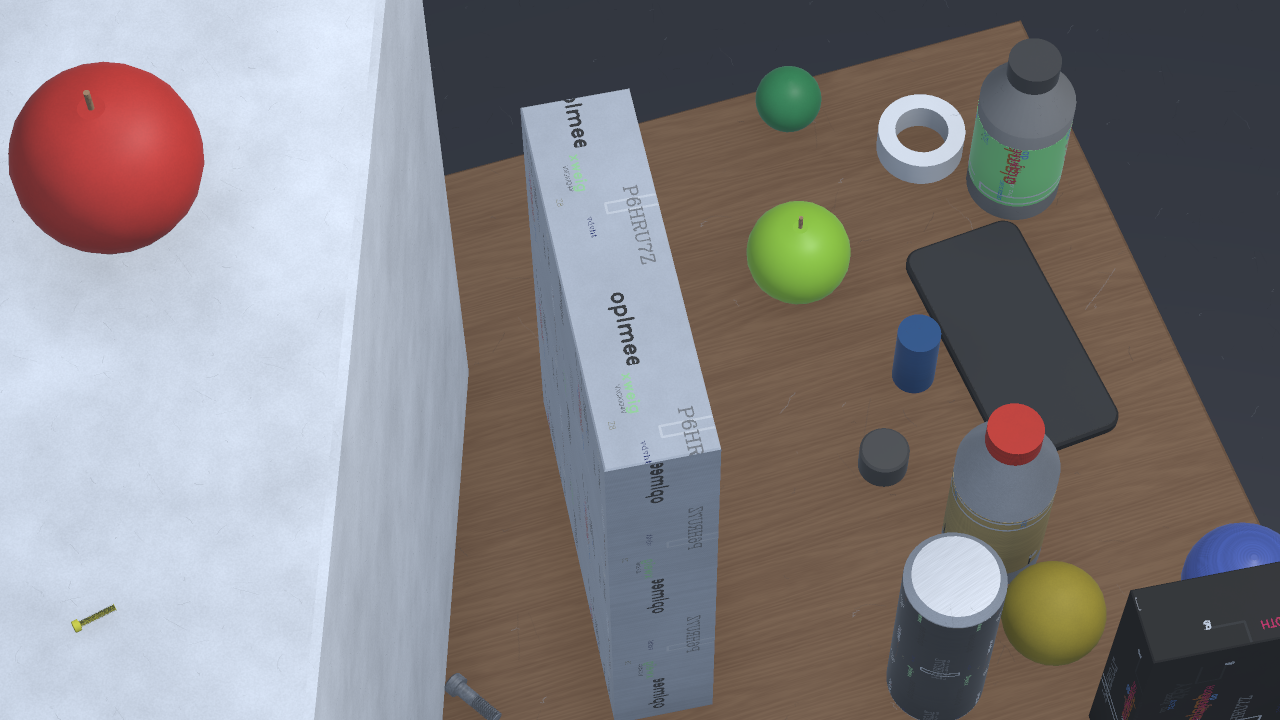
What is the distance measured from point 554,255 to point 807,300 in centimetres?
33.7

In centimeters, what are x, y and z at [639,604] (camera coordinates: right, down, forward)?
(0.0, 12.2, 141.8)

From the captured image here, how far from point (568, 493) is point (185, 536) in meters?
0.516

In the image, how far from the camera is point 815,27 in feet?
8.711

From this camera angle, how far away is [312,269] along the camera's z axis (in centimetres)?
113.2

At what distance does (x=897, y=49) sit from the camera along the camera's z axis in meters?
2.642

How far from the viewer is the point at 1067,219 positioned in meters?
1.702

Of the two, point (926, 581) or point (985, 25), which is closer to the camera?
point (926, 581)

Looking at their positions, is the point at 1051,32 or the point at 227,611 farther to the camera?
the point at 1051,32

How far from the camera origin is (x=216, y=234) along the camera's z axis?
1.140m

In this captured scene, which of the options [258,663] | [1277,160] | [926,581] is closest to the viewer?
[258,663]

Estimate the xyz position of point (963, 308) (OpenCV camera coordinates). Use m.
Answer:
(0.189, -0.030, 1.663)

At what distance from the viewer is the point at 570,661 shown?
1.564 metres

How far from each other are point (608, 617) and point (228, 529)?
0.395 metres

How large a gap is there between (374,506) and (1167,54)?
158.8 centimetres

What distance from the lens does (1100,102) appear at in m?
2.611

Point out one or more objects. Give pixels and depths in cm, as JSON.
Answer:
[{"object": "phone", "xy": [1010, 332], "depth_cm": 165.5}, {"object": "ball", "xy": [1054, 613], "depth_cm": 151.7}]

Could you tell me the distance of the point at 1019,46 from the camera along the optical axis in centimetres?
161.2
